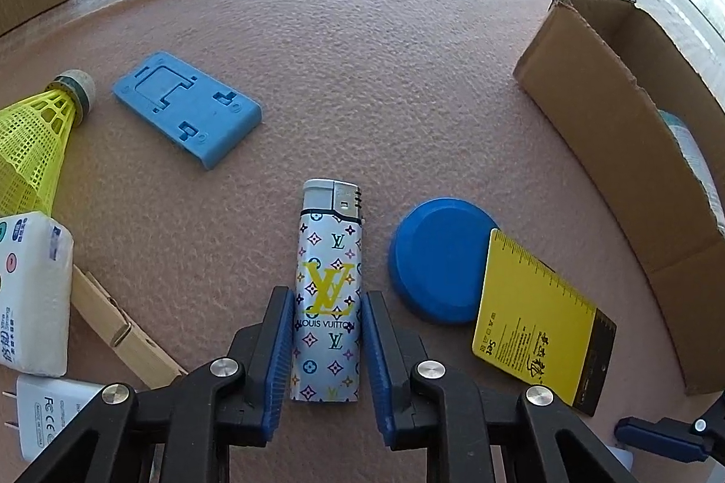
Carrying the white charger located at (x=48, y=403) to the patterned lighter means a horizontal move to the right in the frame.
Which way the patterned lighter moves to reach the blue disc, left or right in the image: right.
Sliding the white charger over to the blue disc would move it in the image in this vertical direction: up.
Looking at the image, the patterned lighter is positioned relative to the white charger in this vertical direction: up.
